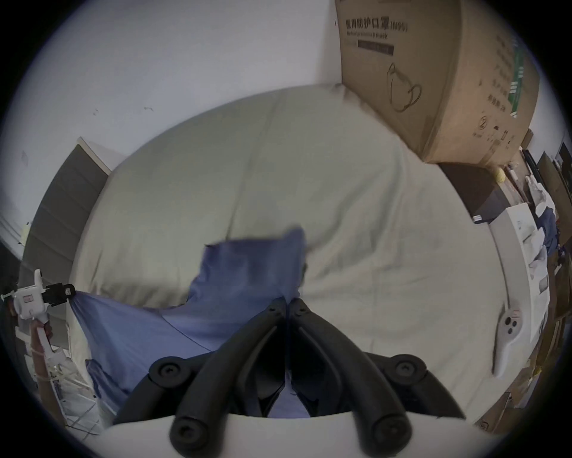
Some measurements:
The spot at pixel 366,168 lies at roughly 11.0 inches from the camera.
The range from the camera to the spot at pixel 395,208 is 9.2 inches.
The distance from the spot at pixel 395,208 to the spot at pixel 404,162 is 5.3 inches.
